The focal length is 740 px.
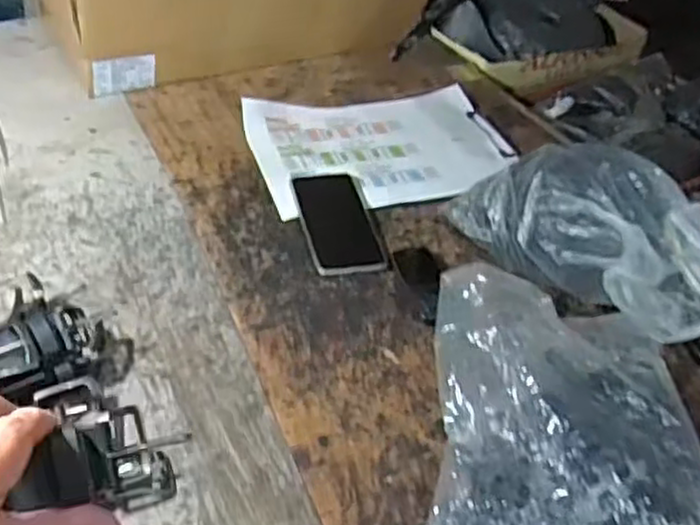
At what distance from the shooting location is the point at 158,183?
0.878 m

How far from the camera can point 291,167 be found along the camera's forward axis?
36.04 inches

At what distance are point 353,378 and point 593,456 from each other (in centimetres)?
21.8

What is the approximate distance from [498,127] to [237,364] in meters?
0.594

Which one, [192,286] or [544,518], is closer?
[544,518]

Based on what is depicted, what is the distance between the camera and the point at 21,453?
33.2 centimetres

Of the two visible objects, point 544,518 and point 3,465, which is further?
point 544,518

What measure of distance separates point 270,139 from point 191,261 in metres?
0.246

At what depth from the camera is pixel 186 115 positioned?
1002 millimetres

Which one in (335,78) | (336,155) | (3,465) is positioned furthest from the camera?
(335,78)

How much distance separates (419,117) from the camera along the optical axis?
3.425 ft

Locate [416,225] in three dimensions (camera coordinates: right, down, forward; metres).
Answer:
(0.077, -0.043, 0.869)

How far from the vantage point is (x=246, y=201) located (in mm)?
871

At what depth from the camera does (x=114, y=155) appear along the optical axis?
90.9cm

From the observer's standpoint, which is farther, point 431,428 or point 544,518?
point 431,428

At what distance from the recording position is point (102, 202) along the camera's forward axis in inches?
32.97

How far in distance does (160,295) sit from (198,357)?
0.310ft

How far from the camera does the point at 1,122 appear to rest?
93.0cm

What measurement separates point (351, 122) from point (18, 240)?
18.27 inches

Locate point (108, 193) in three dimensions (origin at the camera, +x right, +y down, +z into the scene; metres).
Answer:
(-0.281, -0.080, 0.849)

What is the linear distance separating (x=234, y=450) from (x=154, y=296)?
203 millimetres

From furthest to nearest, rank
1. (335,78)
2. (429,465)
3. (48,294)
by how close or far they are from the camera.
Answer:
(335,78) > (48,294) > (429,465)

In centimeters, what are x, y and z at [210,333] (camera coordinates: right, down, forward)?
(-13.4, 6.8, 70.1)
